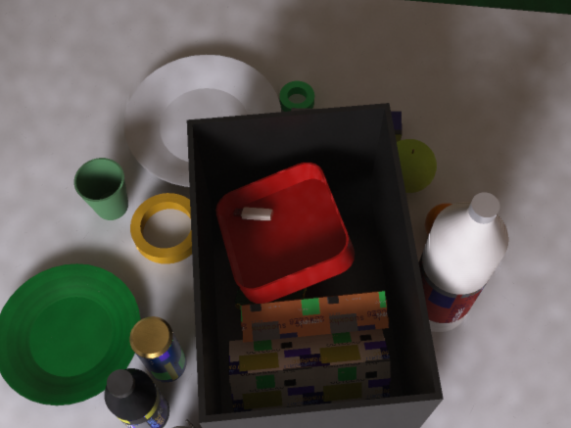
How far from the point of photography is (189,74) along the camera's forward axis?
1.238m

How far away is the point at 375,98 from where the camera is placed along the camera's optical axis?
1.228 metres

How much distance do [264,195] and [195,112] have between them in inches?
10.29

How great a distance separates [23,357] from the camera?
1036 millimetres

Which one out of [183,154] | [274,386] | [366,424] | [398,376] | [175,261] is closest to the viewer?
[366,424]

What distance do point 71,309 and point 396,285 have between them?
18.20 inches

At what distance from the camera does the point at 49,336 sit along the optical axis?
1054mm

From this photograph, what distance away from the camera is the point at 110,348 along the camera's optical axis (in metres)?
1.044

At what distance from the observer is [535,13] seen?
130.2 centimetres

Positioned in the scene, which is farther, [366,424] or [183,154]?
[183,154]

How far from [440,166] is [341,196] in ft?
0.542

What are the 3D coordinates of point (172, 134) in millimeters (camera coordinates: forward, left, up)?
(1198, 180, 127)

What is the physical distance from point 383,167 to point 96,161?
16.33 inches

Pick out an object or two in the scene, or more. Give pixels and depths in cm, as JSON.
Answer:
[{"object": "plate", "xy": [65, 334], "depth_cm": 105.5}, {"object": "box", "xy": [309, 370], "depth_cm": 93.7}, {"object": "bottle", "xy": [461, 259], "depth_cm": 83.7}, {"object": "USB stick", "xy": [254, 214], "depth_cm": 100.4}]

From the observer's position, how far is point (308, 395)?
96.0 centimetres

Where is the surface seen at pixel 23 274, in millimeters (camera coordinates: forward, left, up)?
(1100, 383, -89)

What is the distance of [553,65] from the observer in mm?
1252

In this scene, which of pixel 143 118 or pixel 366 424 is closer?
pixel 366 424
